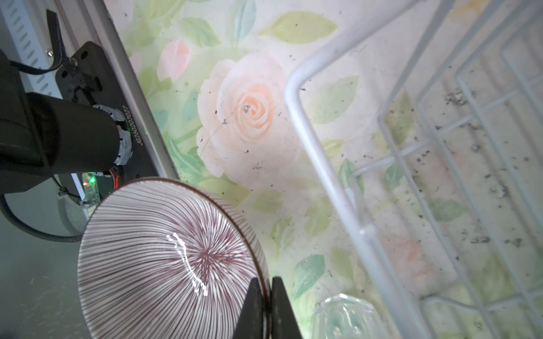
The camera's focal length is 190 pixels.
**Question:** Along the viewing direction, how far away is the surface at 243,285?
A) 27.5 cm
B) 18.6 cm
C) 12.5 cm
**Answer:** C

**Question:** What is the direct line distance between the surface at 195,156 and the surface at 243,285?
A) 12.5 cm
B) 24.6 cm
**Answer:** A

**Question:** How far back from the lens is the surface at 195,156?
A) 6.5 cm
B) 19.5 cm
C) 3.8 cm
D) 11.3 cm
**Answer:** B

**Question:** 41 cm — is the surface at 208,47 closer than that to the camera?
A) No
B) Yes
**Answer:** B

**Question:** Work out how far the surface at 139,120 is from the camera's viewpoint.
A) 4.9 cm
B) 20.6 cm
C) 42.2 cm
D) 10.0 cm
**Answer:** B

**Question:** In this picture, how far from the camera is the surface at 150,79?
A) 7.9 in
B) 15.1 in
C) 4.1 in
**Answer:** A

